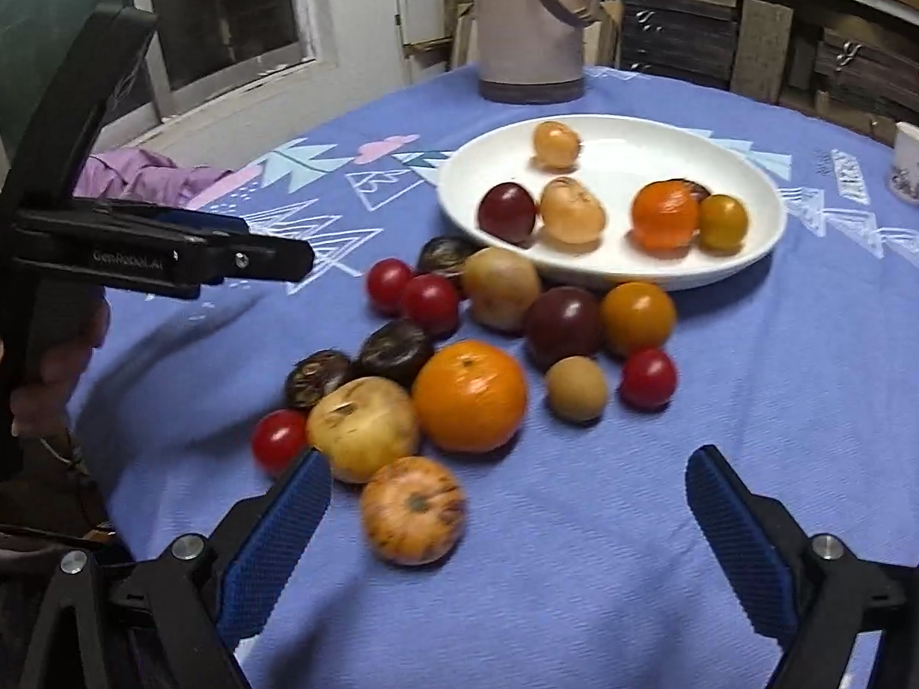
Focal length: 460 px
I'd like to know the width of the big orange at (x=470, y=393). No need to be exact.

Looks like 2 inches.

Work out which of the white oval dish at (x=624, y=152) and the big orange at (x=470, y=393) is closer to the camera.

It looks like the big orange is nearer.

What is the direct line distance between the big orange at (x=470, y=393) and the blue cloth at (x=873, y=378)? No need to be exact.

I'd say 9 inches.

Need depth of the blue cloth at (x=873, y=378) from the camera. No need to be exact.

Estimated at 8 inches.

